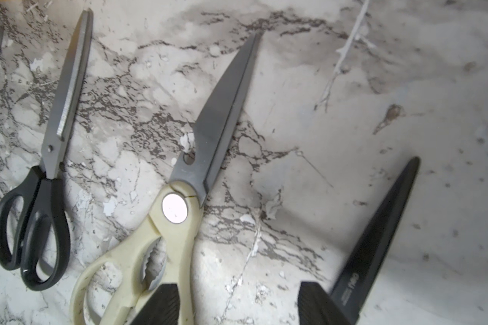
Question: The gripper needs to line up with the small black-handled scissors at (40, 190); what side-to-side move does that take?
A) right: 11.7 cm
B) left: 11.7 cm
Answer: B

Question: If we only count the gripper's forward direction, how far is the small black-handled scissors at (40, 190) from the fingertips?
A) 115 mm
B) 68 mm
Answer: B

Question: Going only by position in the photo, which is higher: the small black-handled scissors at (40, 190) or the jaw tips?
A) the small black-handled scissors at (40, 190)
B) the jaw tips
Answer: A

